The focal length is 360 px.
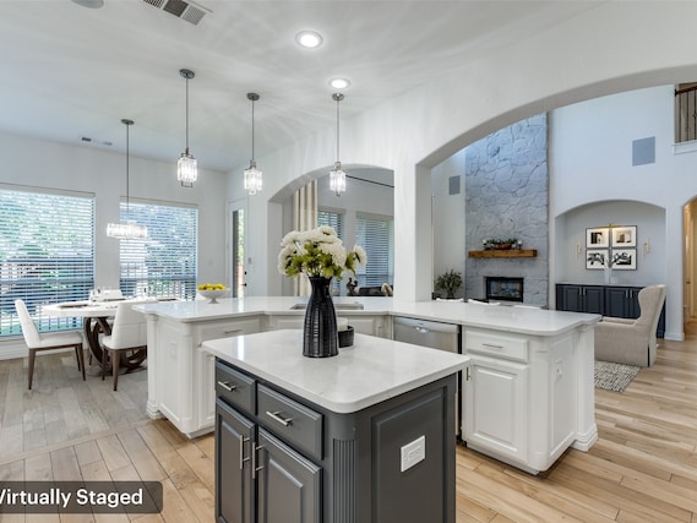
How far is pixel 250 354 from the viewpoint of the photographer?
1.59 m

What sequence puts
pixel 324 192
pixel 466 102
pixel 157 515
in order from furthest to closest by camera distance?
pixel 324 192 > pixel 466 102 > pixel 157 515

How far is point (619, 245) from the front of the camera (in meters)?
7.01

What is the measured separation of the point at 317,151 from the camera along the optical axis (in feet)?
15.2

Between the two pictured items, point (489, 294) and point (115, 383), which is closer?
point (115, 383)

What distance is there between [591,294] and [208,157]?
24.4 ft

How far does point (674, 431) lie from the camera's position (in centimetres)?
275

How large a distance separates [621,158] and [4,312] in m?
10.2

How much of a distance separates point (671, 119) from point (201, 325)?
7.93 meters

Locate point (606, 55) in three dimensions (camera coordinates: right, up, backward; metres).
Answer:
(1.66, 1.32, -2.26)

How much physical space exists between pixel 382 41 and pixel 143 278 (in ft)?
17.6

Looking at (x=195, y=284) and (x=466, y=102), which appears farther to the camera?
(x=195, y=284)

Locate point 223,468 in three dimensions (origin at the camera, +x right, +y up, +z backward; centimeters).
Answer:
(-56, -94, -166)

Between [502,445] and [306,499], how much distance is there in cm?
167

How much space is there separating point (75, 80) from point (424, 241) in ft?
11.7

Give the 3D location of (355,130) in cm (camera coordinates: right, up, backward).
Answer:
(9, 149, -411)

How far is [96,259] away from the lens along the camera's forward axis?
5.66m

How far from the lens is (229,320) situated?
297 centimetres

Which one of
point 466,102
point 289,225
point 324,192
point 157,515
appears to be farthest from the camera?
point 324,192

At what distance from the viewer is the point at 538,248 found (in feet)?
24.7

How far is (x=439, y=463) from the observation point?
1371 mm

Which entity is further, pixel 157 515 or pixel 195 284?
pixel 195 284

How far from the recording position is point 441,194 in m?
9.53
